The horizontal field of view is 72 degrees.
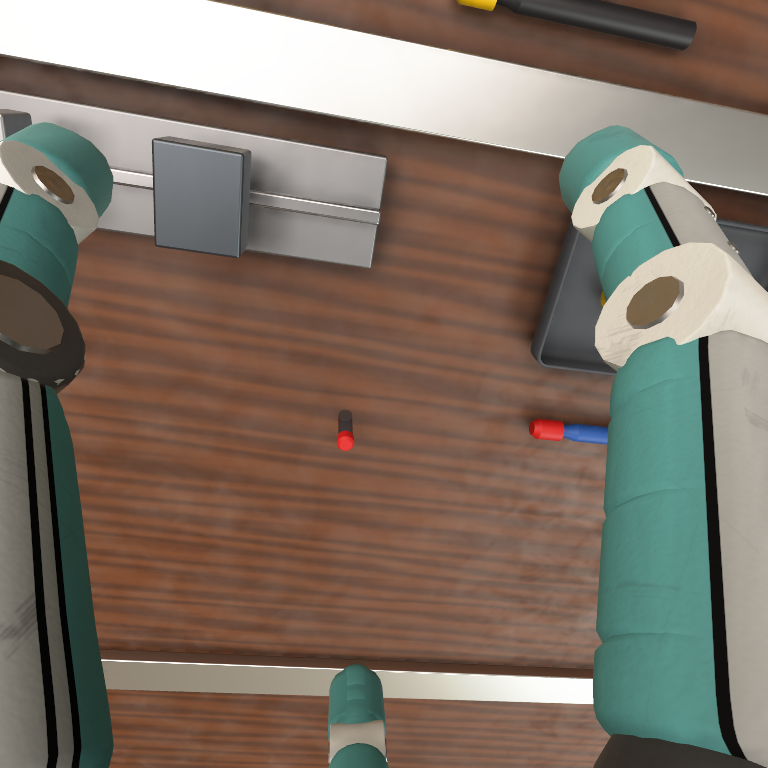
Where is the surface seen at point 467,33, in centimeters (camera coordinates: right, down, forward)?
(5.3, -22.4, 33.9)

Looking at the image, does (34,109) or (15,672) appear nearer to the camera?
(15,672)

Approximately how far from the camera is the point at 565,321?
16.82 inches

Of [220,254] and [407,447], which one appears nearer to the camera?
[220,254]

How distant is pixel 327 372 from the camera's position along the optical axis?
0.442m

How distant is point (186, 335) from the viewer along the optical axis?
1.372 ft

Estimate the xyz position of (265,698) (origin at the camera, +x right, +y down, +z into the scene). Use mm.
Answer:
(-142, 376, 633)

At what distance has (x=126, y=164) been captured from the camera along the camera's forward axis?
1.117 feet

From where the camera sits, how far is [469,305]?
0.424m

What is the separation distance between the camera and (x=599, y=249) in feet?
0.269

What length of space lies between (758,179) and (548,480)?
29.5cm

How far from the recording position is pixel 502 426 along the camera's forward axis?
1.572 ft

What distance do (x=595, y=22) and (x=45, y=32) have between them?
0.331 metres

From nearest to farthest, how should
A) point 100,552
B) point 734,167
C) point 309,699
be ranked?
point 734,167 < point 100,552 < point 309,699

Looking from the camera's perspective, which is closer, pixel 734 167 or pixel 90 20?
pixel 90 20

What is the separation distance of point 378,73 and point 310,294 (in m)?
0.157

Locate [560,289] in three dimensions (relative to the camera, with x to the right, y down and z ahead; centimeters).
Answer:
(13.1, -7.0, 39.4)

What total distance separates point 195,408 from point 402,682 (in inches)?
16.09

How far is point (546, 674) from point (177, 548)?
0.453 m

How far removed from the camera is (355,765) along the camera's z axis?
0.144 meters

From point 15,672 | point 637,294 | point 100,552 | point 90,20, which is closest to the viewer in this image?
point 15,672

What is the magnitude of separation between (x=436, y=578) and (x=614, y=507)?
544mm

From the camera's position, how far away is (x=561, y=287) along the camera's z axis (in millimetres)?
394
